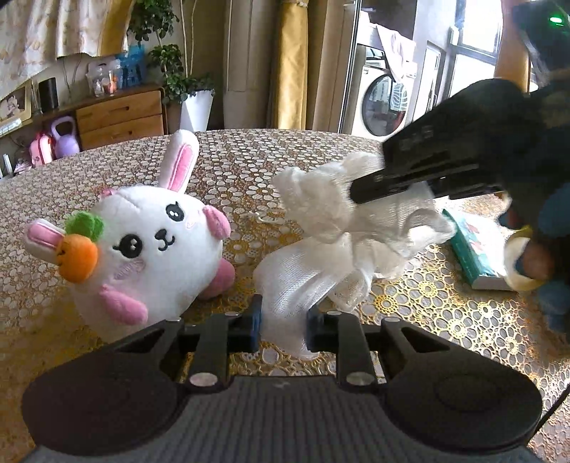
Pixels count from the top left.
Query: Estimate how far from the lens the white cloth at 320,256 is.
a. 353 mm
b. 229 mm
c. 543 mm
d. 149 mm
Result: d
Query: in the picture how much farther away the table at 445,306 is than the plush rabbit at 153,249
a. 69 mm
b. 125 mm
c. 225 mm
d. 38 mm
Result: a
Query: farther from camera: point 115,150 or point 239,257?
a. point 239,257
b. point 115,150
Result: b
